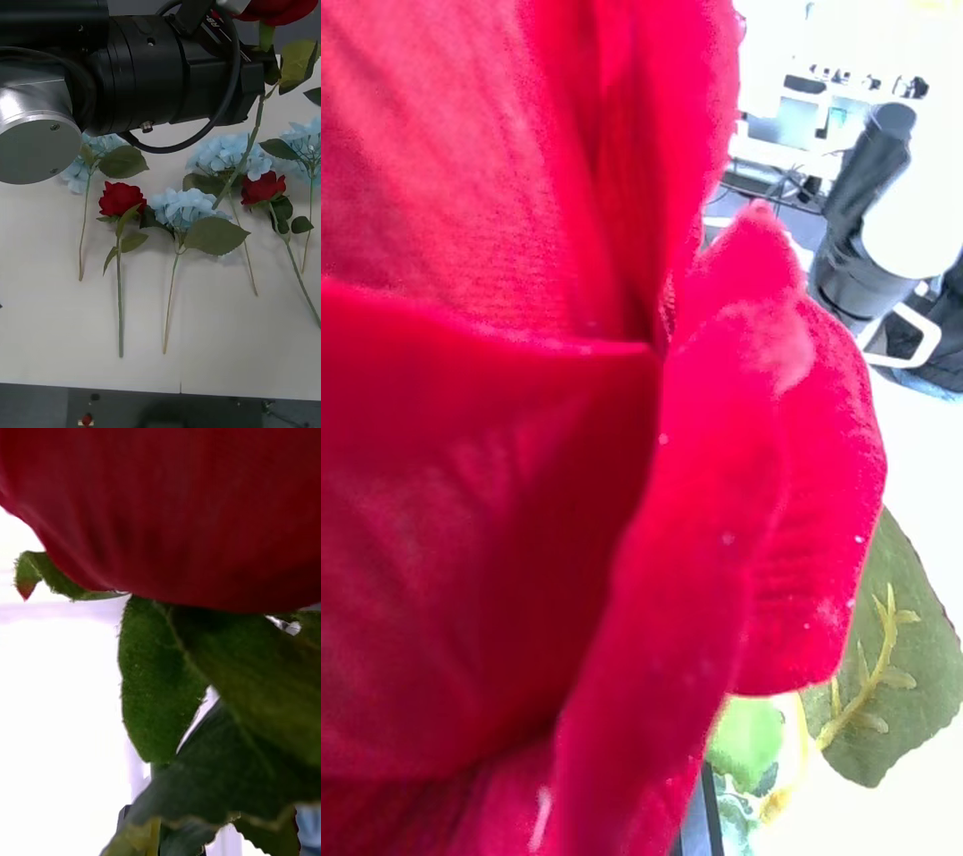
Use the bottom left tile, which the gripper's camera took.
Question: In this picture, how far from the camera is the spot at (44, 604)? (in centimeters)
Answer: 25.1

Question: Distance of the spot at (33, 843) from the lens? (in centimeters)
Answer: 25.2

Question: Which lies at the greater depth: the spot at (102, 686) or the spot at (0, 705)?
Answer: spot at (102, 686)

